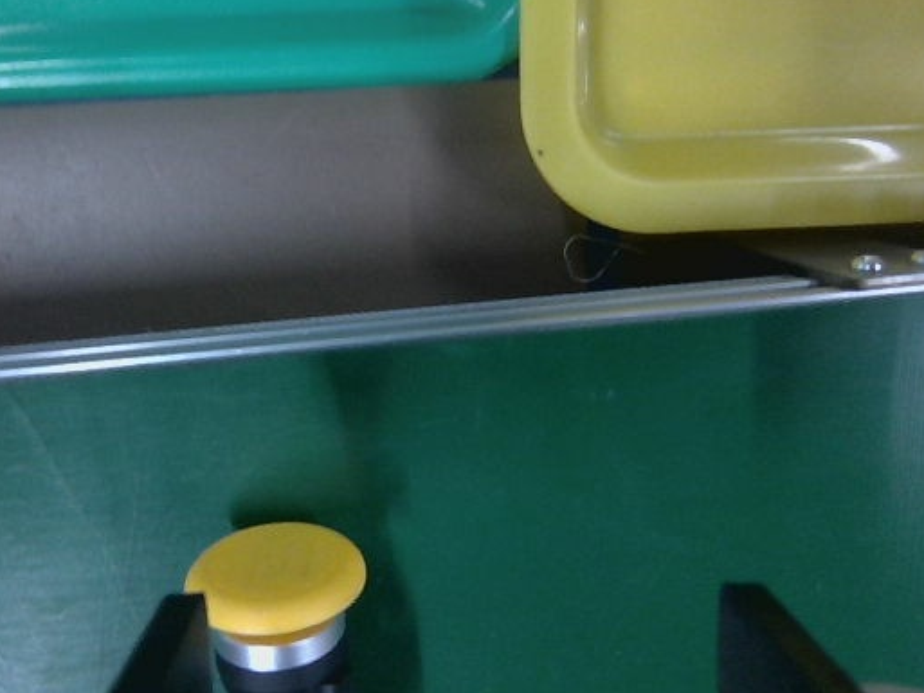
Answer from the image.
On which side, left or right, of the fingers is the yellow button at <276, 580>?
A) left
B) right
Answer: A)
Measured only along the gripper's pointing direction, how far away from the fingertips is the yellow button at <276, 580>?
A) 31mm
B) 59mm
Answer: A)
